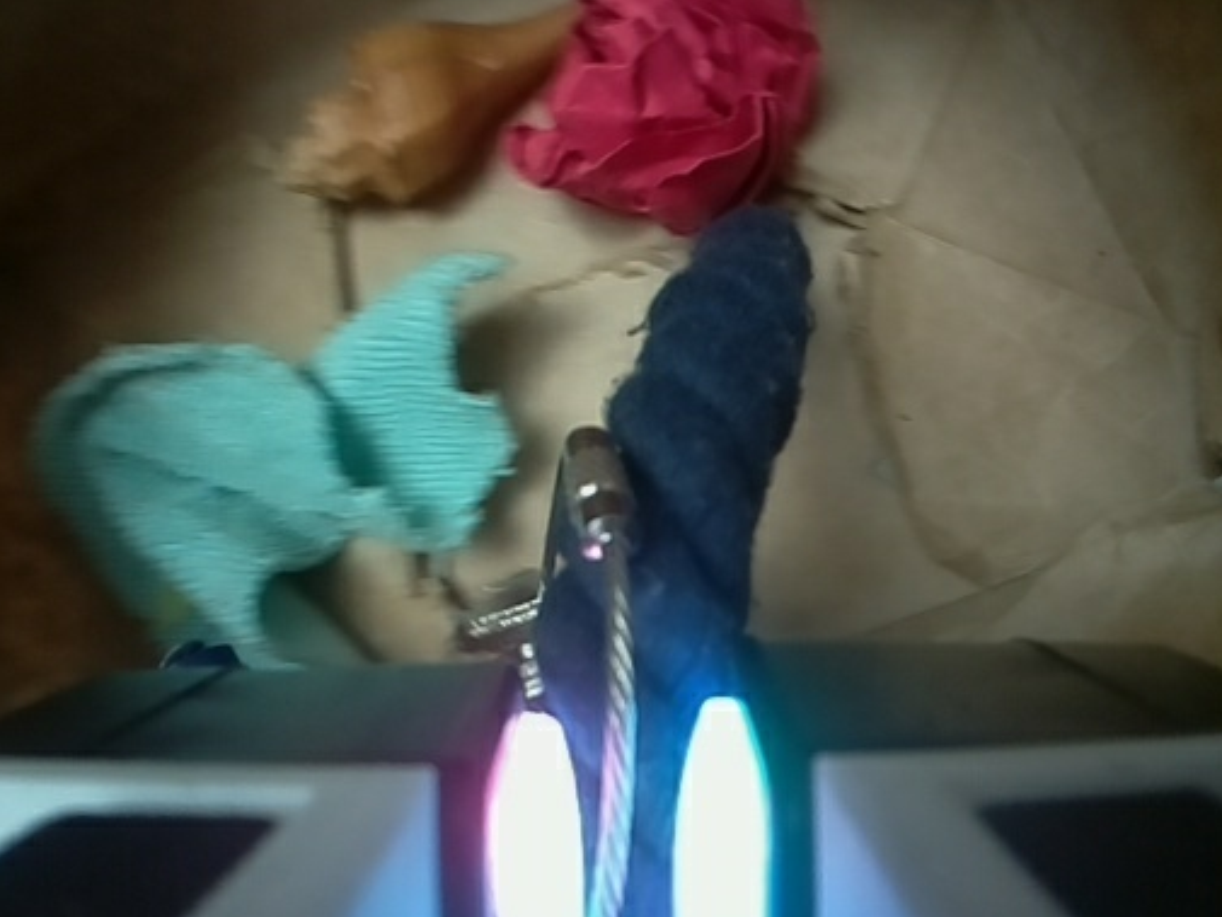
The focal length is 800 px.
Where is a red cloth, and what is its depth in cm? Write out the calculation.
Position in the image: (686, 83)
Edge pixels: (578, 25), (794, 144)
Span in pixels = sqrt((794 - 578)**2 + (144 - 25)**2) = 247 px
Actual span ~ 4.7 cm
Depth = focal length * actual span / span in pixels = 800 * 4.7 / 247 = 15.2 cm
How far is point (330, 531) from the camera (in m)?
0.163
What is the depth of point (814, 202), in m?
0.161
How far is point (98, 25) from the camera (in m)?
0.164
